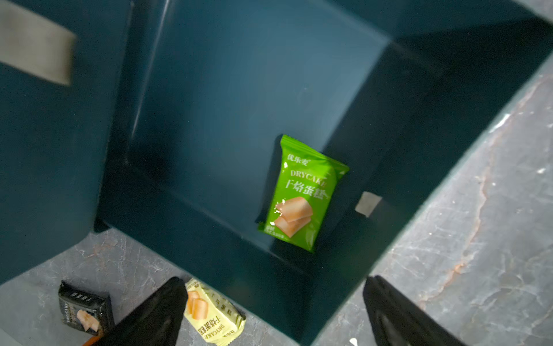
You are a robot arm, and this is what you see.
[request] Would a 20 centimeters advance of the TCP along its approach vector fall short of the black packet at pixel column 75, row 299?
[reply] no
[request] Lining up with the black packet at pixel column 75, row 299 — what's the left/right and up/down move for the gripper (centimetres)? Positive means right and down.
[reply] (-24.3, 14.5)
